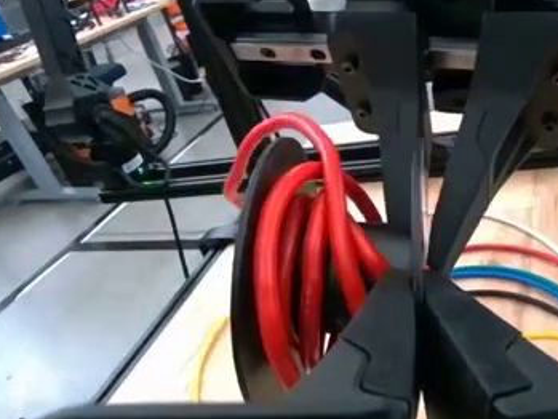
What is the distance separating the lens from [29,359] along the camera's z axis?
80.17 inches

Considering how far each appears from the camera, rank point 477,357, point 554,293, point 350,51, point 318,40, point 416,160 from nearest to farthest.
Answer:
point 477,357, point 416,160, point 350,51, point 318,40, point 554,293

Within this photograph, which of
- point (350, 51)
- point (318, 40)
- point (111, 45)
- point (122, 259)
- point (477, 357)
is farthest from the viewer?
point (111, 45)

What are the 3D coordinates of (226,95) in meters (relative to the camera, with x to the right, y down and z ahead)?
(-0.058, -0.131, 0.607)

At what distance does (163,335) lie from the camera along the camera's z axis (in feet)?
1.590

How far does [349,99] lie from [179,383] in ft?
1.035

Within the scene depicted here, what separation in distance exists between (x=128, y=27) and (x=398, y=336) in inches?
151.51

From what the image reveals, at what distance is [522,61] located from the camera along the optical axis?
13.7cm

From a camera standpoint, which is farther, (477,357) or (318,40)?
(318,40)

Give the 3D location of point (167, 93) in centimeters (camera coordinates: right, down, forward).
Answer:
(-75.9, -81.0, 375.2)

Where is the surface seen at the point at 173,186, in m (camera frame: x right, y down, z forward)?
(-0.141, -0.032, 0.741)

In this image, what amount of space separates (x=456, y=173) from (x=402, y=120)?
23mm

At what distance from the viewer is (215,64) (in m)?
0.587

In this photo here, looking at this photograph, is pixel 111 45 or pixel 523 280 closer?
pixel 523 280

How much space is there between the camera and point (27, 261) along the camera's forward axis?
8.941ft

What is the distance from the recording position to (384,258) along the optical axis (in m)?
0.116

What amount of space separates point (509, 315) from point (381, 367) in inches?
13.21

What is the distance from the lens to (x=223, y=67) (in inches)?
23.22

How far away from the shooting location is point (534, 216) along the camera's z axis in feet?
1.439

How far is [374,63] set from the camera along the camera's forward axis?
154 mm

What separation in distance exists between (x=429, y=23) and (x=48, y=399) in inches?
76.29

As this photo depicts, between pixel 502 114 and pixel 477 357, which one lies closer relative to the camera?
pixel 477 357

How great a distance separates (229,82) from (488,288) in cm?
36.9
